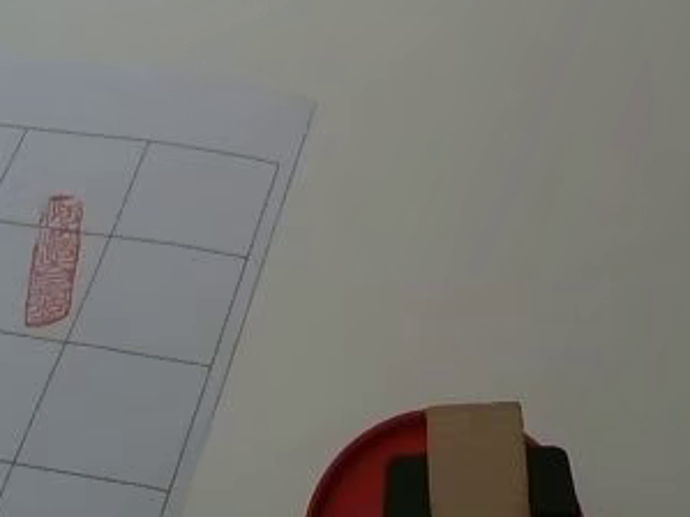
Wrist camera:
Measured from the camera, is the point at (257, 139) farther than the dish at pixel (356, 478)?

yes

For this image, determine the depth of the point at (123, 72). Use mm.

303

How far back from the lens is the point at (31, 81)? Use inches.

12.0

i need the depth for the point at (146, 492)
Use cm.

23.3

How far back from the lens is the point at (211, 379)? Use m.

0.247

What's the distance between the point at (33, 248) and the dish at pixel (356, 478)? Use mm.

118

